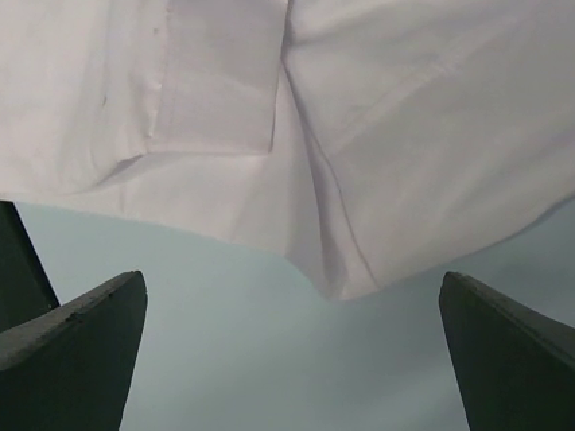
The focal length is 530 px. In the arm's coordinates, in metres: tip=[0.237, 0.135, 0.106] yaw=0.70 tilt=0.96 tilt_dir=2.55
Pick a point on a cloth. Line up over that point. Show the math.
Cloth: at (482, 57)
Where the gripper would land: (367, 267)
Error right in the image ≈ 0.049 m
Error up in the image ≈ 0.085 m
Image right, in the arm's axes = (cos(yaw), sin(yaw)) = (cos(0.70), sin(0.70)) = (0.765, 0.644)
Image up, in the arm's axes = (-sin(yaw), cos(yaw)) = (-0.644, 0.765)
Move = error right · image right + error up · image up = 0.049 · (0.765, 0.644) + 0.085 · (-0.644, 0.765) = (-0.017, 0.097) m
New position = tip + move = (0.237, 0.135) + (-0.017, 0.097) = (0.220, 0.232) m
Length of the move = √((-0.017)² + 0.097²) = 0.098 m
Lined up already (within 0.02 m)? 0.098 ≥ 0.02, so no
